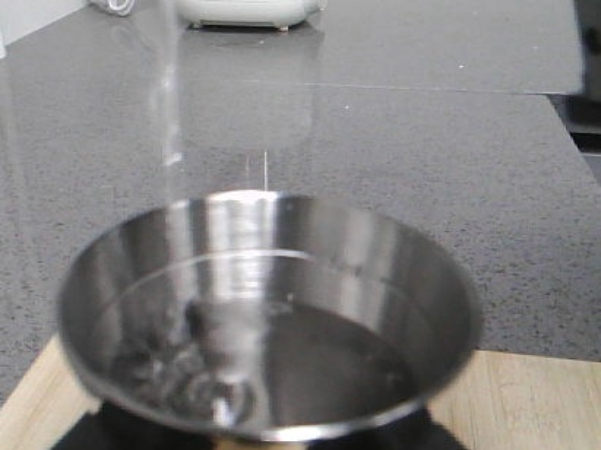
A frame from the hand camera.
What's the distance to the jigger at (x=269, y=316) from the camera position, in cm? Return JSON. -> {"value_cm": 11.5}
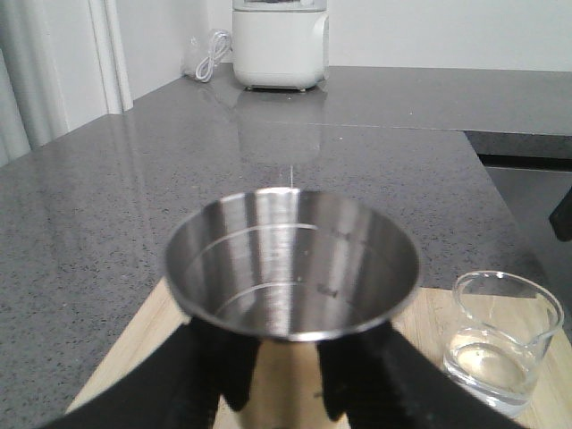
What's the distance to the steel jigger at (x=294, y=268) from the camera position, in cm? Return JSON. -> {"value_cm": 12.2}
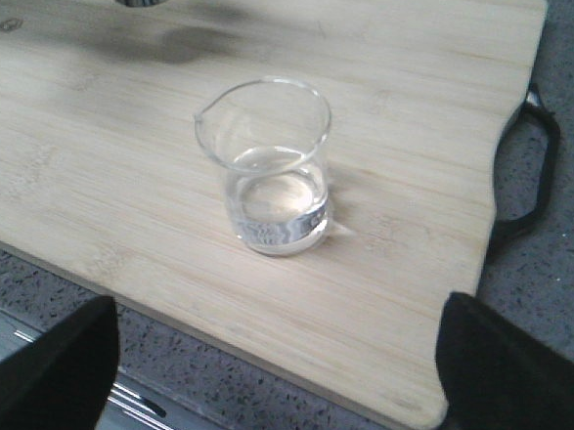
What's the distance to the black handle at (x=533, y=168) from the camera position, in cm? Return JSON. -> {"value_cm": 24.4}
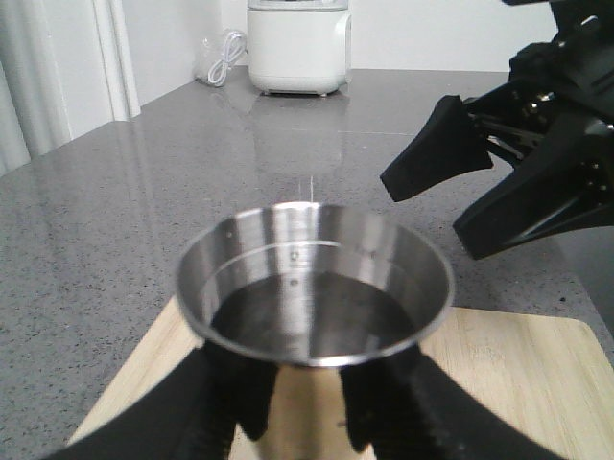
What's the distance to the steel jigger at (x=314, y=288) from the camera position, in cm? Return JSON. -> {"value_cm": 12.0}
